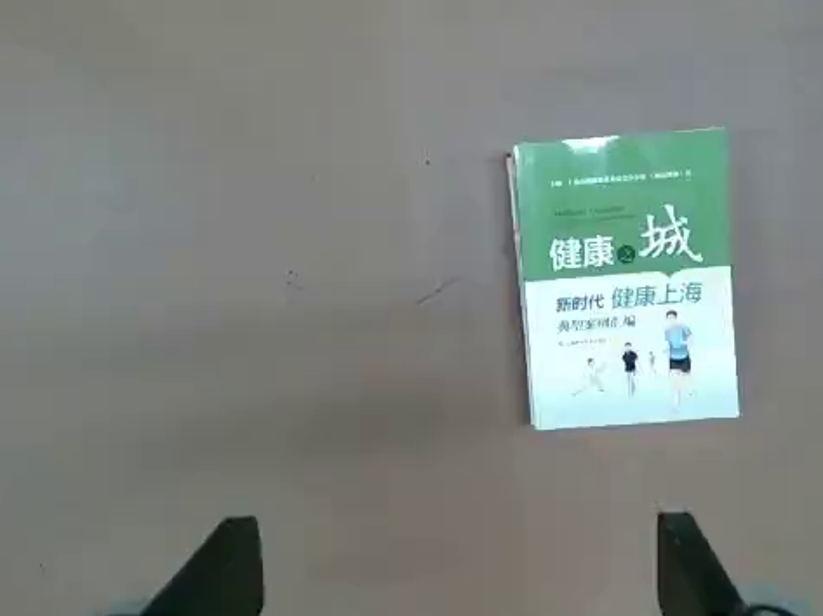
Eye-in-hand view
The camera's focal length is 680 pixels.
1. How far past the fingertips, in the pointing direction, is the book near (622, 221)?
40.8 cm
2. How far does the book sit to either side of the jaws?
right by 10.6 cm
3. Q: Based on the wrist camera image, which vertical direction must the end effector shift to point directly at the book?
up
